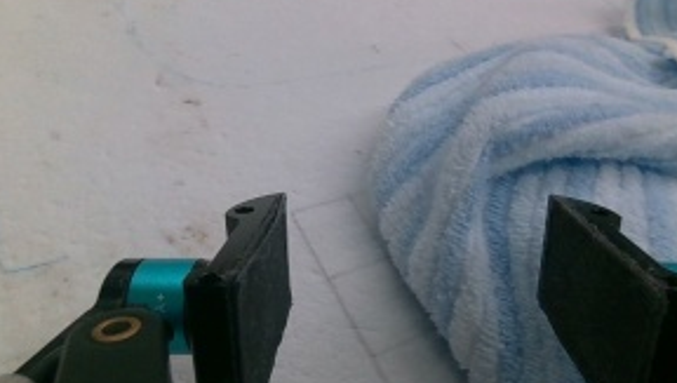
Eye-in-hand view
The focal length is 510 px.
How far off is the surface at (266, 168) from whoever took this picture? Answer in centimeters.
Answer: It's 16.0 centimeters away.
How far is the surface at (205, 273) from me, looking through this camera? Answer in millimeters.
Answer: The surface at (205, 273) sits about 72 millimeters away.
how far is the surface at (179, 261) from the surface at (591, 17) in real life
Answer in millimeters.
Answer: I'd say 294 millimeters.
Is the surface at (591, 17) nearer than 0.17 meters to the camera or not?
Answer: No
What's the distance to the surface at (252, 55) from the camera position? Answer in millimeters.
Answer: 198 millimeters or so.
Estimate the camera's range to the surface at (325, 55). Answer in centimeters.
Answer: About 20.9 centimeters from the camera.
